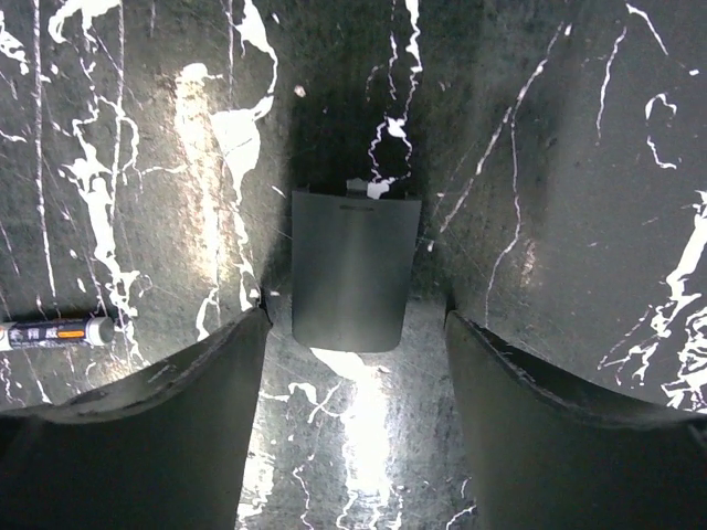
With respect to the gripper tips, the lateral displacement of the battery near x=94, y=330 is 8.8cm left.
